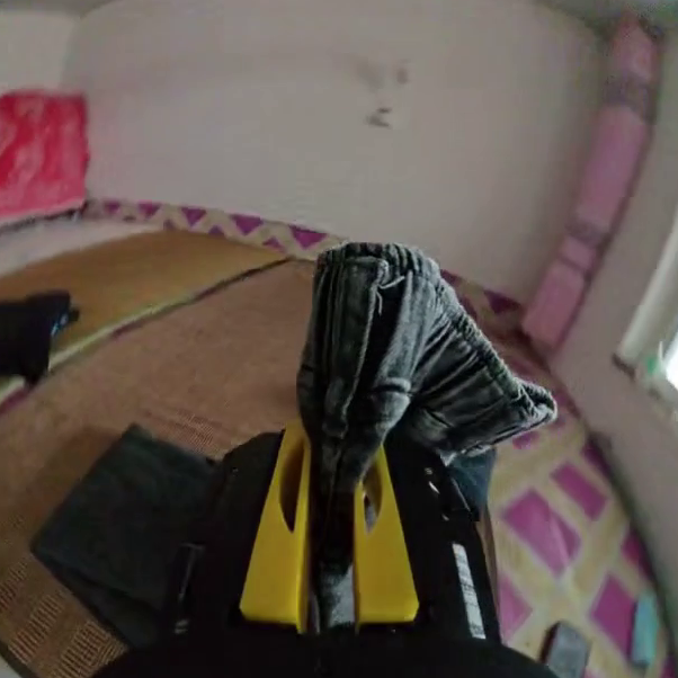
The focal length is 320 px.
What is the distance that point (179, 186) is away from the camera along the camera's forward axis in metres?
2.181

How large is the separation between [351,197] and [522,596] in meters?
2.130

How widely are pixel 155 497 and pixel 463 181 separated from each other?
7.046ft

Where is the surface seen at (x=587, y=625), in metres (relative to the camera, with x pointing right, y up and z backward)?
(0.507, -0.514, -0.330)

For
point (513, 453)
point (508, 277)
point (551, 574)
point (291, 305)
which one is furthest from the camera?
point (508, 277)

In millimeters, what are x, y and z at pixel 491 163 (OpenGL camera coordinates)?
(908, 1125, -1748)

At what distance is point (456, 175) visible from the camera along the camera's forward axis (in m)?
1.824

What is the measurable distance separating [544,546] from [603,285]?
1490 mm

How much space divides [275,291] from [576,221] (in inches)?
67.32

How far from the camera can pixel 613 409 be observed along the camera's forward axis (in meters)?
1.030

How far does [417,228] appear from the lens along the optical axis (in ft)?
6.519

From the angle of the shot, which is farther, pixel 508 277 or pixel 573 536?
pixel 508 277

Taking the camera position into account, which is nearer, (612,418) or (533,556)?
(533,556)

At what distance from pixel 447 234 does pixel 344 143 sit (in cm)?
86.3

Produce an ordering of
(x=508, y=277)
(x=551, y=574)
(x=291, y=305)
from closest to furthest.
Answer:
(x=551, y=574) < (x=291, y=305) < (x=508, y=277)

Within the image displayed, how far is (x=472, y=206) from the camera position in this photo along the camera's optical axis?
1865 millimetres

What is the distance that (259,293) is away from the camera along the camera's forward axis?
4.444 ft

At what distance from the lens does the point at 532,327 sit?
174.6 cm

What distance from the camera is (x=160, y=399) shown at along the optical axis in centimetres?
61.7

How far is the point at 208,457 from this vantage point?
0.508 metres

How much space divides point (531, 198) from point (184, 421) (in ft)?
7.158

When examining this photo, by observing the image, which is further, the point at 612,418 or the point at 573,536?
the point at 612,418

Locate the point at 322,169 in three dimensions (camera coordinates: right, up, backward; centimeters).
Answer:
(-10.1, 110.8, -198.5)
